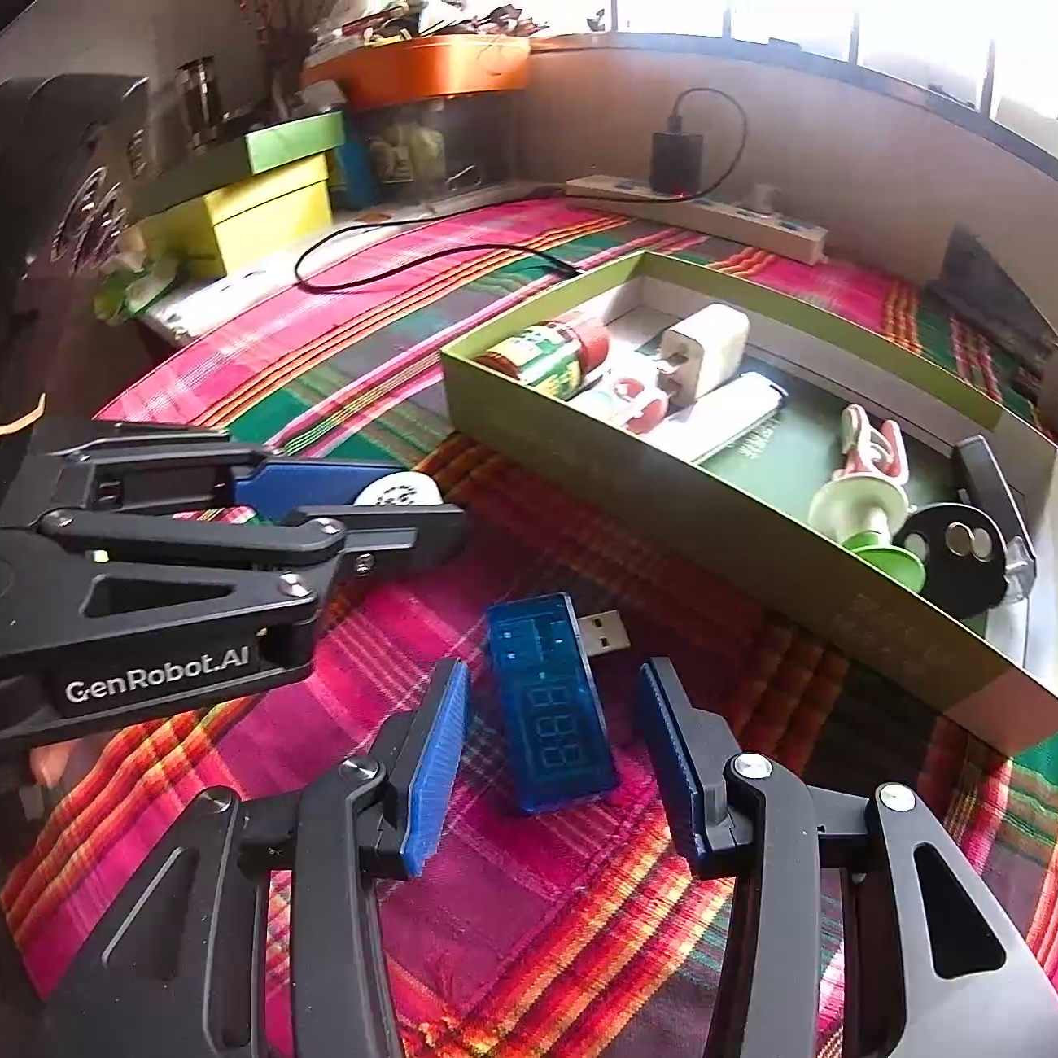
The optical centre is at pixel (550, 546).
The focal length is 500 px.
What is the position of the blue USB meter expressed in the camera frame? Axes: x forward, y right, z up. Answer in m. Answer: (0.111, 0.000, -0.035)
